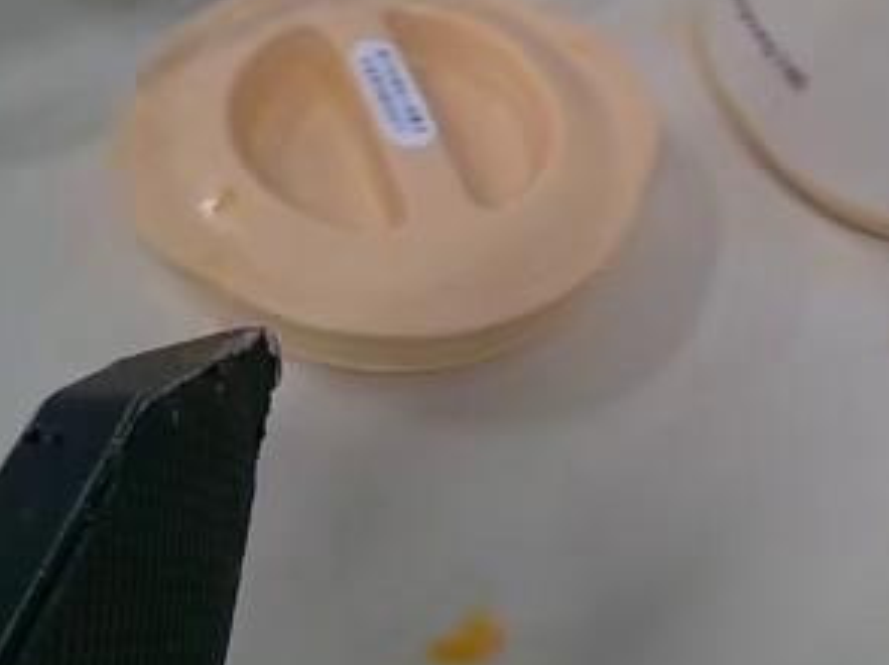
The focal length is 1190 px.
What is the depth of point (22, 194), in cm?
30.0
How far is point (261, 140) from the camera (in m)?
0.307
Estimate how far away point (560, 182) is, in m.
0.303
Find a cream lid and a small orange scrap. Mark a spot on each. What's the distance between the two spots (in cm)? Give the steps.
Cream lid: at (391, 161), depth ≈ 29.5 cm
Small orange scrap: at (461, 639), depth ≈ 24.4 cm
Difference across the image ≈ 10.7 cm
Depth difference = 29.5 − 24.4 = 5.1 cm
Distance = √(difference across the image² + depth difference²) = √(10.7² + 5.1²) = 11.9 cm
